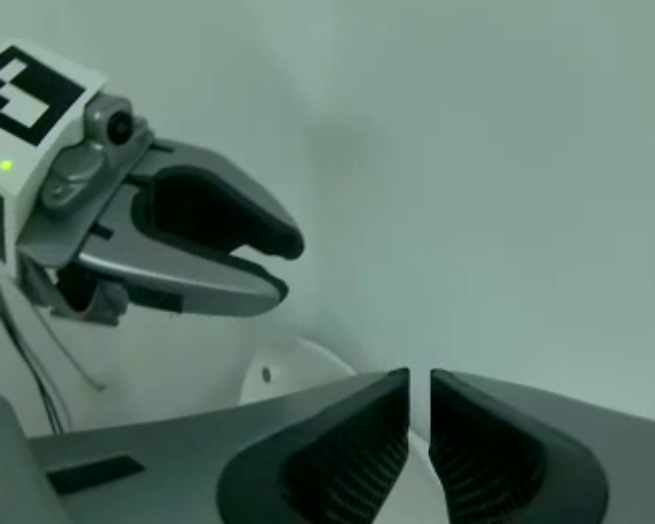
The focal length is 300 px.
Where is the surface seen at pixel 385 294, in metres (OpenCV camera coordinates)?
(0.125, 0.073, 0.674)

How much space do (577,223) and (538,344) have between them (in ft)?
0.662

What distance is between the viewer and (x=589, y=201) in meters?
0.273

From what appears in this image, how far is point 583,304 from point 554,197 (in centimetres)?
15.4

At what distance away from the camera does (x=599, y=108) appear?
229 millimetres

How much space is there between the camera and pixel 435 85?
42.3 cm

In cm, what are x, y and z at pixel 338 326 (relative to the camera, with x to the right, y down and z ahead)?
(2.8, 18.5, 88.8)

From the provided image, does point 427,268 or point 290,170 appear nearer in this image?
point 427,268

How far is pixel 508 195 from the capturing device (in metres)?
0.369

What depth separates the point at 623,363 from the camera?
275 mm

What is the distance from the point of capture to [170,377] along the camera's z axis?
0.760 metres

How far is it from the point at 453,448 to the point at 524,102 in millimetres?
407

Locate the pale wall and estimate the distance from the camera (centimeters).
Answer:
[585,19], 20.4 centimeters

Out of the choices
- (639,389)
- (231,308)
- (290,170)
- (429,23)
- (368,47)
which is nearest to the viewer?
(231,308)

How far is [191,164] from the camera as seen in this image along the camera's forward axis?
0.175 m

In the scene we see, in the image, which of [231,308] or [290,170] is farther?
[290,170]

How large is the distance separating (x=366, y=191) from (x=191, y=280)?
0.536 metres

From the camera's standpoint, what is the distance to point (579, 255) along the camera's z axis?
0.303 metres
